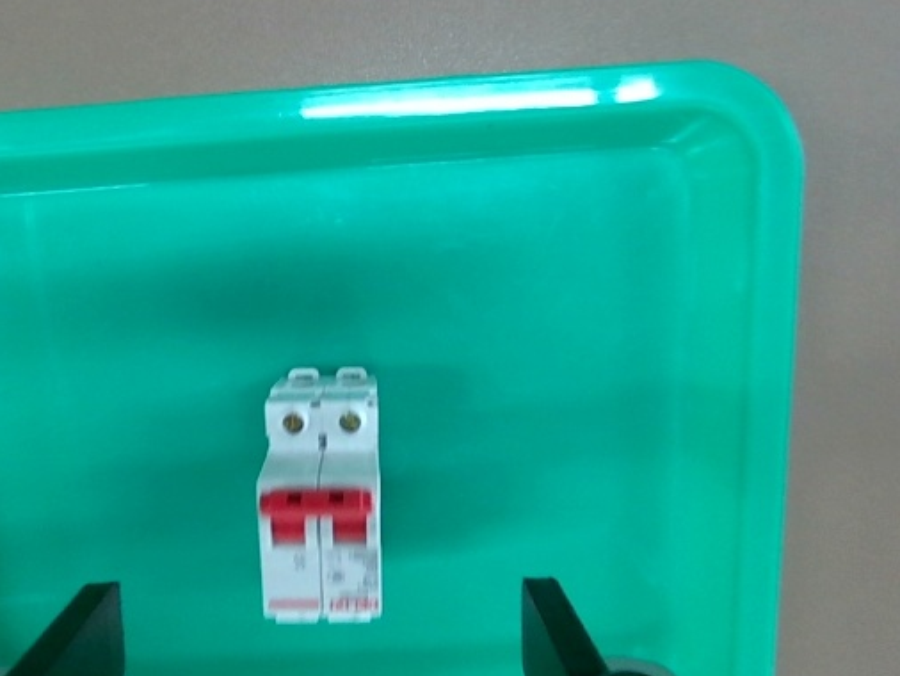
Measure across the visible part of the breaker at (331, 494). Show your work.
Real span: about 3.5 cm
Endpoints: (258, 496), (377, 494)
Apparent span = sqrt((377 - 258)^2 + (496 - 494)^2) = 119 px
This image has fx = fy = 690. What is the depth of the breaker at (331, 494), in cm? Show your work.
Distance = focal length * real span / apparent span = 690 * 3.5 / 119 = 20.3 cm
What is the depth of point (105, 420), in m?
0.263
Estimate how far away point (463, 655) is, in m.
0.285
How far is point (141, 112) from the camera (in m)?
0.208
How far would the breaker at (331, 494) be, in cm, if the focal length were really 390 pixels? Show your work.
Distance = focal length * real span / apparent span = 390 * 3.5 / 119 = 11.5 cm
